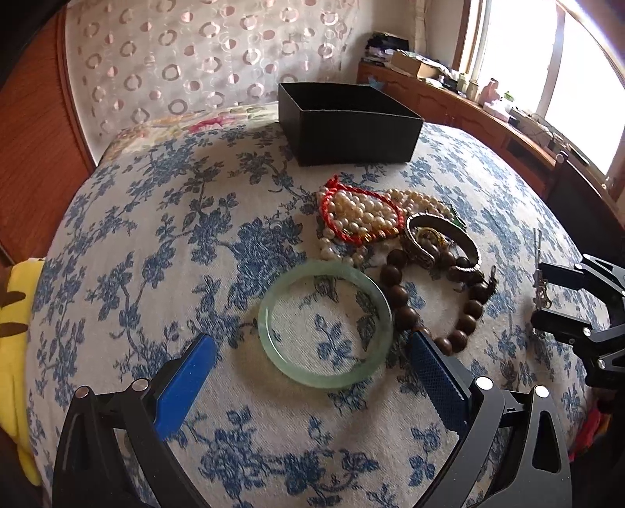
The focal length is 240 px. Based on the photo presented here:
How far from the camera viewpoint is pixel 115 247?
14.6 centimetres

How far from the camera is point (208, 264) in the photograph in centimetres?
14.4

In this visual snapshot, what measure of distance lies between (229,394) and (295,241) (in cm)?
10.2

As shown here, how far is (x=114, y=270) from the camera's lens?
13.4 centimetres

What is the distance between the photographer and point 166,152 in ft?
0.761

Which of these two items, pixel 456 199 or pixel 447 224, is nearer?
pixel 447 224

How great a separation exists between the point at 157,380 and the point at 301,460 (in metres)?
0.073

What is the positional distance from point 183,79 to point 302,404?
212.9cm

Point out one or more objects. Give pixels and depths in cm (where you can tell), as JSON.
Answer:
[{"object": "silver cuff", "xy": [441, 242], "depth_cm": 15.7}, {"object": "brown wooden bead bracelet", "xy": [441, 297]}, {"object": "bed", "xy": [156, 242], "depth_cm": 15.1}, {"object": "red cord bracelet", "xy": [352, 211]}, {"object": "green jade bangle", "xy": [324, 324]}, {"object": "dotted curtain", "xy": [188, 59]}]

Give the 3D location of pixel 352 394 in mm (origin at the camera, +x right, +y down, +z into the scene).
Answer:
(20, 63, 106)

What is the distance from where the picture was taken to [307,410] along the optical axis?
0.100m

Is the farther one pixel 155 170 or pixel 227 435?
pixel 155 170

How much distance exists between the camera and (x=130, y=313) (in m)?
0.118

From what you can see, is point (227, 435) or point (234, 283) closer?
point (227, 435)

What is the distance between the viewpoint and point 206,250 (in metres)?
0.150

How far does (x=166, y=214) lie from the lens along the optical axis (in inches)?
6.62

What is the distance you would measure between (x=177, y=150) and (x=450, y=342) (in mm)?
326

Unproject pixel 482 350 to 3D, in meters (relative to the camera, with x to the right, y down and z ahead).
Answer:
(0.109, 0.054, 0.119)
